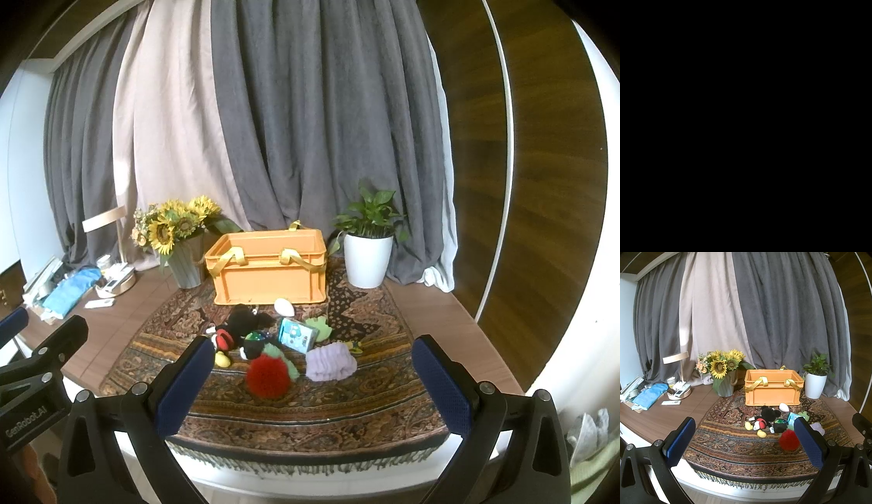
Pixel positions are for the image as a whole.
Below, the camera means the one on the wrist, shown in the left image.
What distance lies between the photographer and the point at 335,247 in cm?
64.6

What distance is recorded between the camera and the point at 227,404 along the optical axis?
1.078ft

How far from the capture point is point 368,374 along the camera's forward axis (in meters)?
0.39

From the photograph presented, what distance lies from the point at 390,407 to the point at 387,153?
1.993ft

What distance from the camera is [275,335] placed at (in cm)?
49.6

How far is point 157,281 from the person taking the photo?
722 millimetres

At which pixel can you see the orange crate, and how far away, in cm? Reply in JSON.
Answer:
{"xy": [268, 271], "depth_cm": 56.0}

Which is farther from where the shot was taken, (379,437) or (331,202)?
(331,202)

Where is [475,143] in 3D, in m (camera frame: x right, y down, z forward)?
(0.406, -0.308, 0.439)

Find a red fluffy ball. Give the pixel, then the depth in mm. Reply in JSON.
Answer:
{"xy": [268, 376], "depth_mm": 341}

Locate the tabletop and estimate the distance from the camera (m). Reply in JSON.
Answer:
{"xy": [446, 310], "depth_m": 0.552}

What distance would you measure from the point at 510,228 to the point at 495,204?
0.07 metres

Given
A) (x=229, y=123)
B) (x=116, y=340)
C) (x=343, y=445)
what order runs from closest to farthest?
(x=343, y=445) < (x=116, y=340) < (x=229, y=123)

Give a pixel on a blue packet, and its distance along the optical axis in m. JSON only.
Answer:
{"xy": [296, 334], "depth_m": 0.441}

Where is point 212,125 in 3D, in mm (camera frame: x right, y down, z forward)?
(-343, -478, 658)

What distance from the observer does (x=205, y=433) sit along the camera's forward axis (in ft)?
0.90

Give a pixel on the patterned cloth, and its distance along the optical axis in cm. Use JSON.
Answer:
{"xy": [271, 419], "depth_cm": 31.1}

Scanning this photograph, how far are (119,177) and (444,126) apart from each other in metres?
1.13

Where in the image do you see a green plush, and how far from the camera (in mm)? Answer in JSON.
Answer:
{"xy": [320, 326], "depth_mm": 476}

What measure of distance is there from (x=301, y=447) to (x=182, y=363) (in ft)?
0.95

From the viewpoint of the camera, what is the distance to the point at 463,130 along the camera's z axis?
470mm

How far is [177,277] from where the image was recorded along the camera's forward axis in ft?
2.15

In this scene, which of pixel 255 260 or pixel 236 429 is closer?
pixel 236 429
